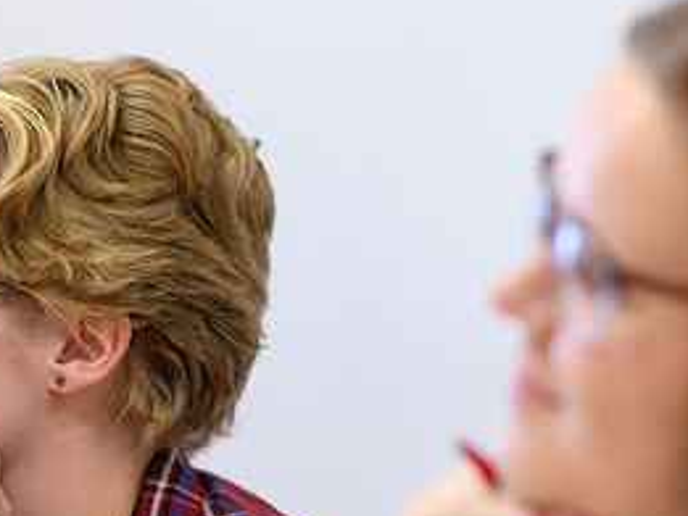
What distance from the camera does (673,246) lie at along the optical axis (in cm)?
94

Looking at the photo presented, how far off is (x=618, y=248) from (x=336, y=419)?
3.93 feet

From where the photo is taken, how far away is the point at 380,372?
2.14 metres

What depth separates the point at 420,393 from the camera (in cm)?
212

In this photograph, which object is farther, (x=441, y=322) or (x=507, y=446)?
(x=441, y=322)

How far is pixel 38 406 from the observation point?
4.93ft

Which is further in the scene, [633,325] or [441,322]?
[441,322]

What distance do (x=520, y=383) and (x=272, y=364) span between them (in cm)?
105

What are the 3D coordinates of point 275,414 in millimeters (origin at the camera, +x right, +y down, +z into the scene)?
(-65, 151, 2115)

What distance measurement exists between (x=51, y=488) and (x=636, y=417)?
64cm

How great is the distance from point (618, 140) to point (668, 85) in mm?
32

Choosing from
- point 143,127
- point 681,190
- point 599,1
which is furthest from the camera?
point 599,1

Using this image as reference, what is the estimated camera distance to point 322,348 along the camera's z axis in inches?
84.1

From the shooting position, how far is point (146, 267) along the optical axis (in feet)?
4.88

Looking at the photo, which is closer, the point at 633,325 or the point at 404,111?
the point at 633,325

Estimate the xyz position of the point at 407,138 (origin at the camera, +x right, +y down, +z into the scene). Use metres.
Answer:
(0.06, -0.11, 2.13)

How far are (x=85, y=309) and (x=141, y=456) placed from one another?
0.12 metres

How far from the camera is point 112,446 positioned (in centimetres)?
152

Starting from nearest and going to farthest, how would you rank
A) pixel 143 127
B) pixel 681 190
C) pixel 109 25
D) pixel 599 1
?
1. pixel 681 190
2. pixel 143 127
3. pixel 599 1
4. pixel 109 25

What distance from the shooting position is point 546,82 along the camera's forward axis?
6.61 feet

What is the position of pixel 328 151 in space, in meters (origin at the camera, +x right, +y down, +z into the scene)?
(-0.02, -0.10, 2.14)

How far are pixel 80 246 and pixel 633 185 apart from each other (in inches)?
23.6

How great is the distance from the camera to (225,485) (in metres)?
1.56
